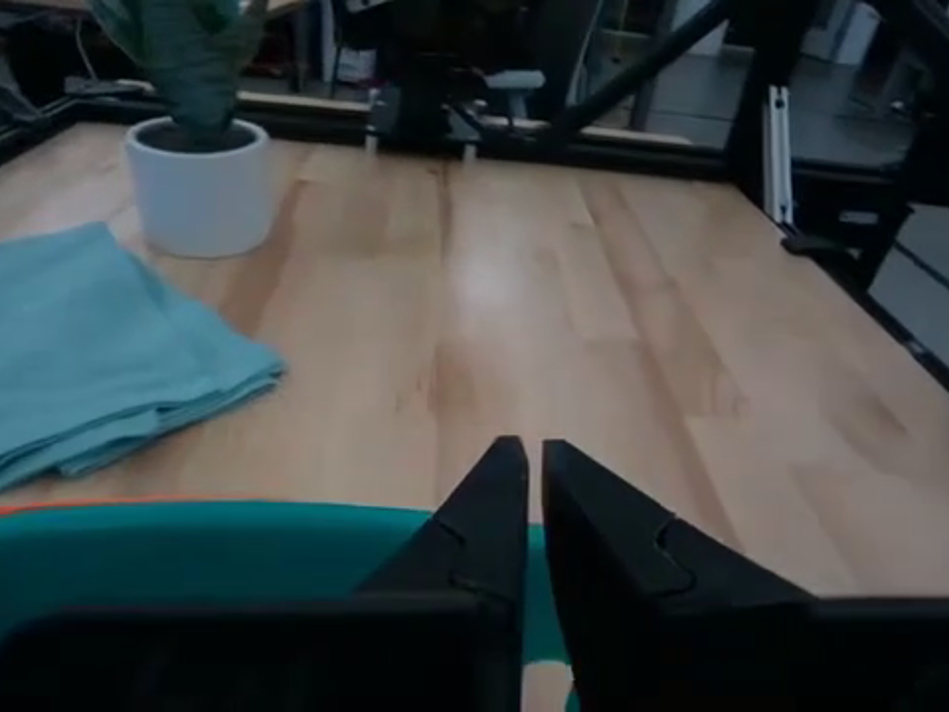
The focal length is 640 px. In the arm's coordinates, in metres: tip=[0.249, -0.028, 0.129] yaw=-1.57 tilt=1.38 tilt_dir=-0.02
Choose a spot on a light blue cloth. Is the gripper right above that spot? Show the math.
Light blue cloth: at (68, 358)
Going straight down, the gripper lands: below the image
Error right in the image ≈ -0.210 m
Error up in the image ≈ 0.199 m
Image right, in the arm's axes = (cos(yaw), sin(yaw)) = (cos(-1.57), sin(-1.57)) = (0.001, -1.000)
Image up, in the arm's axes = (-sin(yaw), cos(yaw)) = (1.000, 0.001)
Move = error right * image right + error up * image up = -0.210 * (0.001, -1.000) + 0.199 * (1.000, 0.001) = (0.199, 0.210) m
Target = tip + move = (0.249, -0.028) + (0.199, 0.210) = (0.448, 0.182) m
Distance to move = sqrt(0.199^2 + 0.210^2) = 0.289 m
Lined up (within 0.02 m)? 0.289 >= 0.02, so no
